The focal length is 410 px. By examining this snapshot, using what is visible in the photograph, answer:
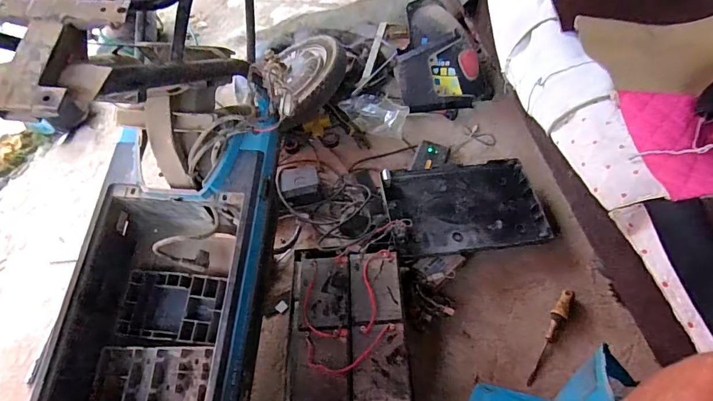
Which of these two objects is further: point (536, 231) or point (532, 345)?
point (536, 231)

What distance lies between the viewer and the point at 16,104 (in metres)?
0.381

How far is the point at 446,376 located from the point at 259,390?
35.8 centimetres

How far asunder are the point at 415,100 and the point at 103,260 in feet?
2.901

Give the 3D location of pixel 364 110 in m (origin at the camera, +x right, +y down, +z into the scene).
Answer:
(0.025, -0.265, 1.216)

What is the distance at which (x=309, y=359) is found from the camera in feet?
2.359

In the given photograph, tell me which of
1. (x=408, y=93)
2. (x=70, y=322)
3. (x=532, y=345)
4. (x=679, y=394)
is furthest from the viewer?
(x=408, y=93)

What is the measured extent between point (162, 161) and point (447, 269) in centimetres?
57.5

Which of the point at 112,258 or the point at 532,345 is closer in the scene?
the point at 112,258

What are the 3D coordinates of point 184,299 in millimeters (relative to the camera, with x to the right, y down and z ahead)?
(-316, 182, 761)

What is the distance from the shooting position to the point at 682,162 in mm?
639

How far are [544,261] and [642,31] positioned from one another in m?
0.551

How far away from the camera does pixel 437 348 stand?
81.2 cm

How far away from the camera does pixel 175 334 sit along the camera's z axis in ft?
2.416

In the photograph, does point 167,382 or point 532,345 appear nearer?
point 167,382

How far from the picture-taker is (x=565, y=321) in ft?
2.667

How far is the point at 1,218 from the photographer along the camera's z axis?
112.3cm

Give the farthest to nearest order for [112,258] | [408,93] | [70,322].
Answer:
1. [408,93]
2. [112,258]
3. [70,322]

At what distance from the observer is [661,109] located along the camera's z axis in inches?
27.06

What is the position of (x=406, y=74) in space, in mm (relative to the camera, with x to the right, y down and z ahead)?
(148, -369, 1213)

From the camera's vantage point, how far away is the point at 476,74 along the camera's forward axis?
3.869 ft

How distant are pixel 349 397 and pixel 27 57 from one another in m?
0.618

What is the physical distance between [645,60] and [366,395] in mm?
891
